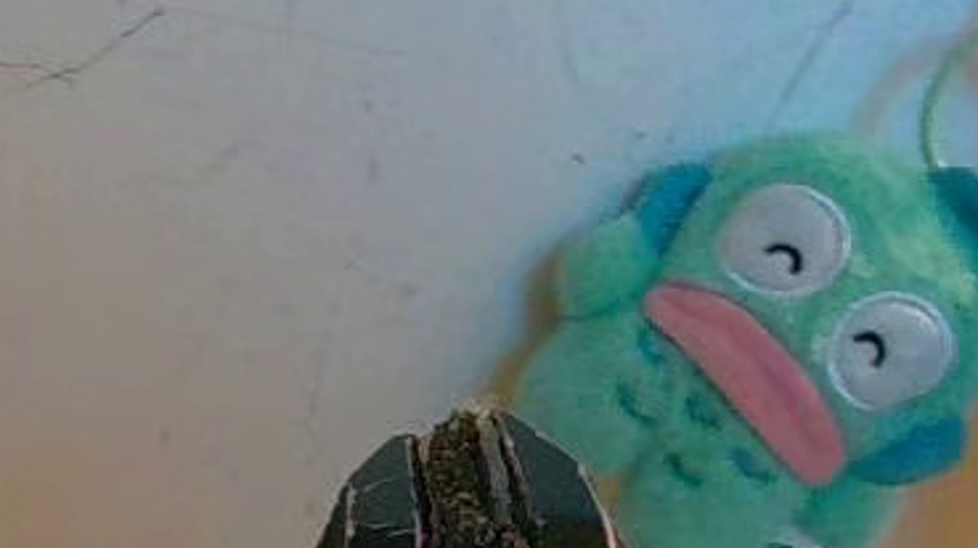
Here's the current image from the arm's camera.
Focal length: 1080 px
Would you mind estimating how wide the teal plush toy is?
Answer: 8.7 centimeters
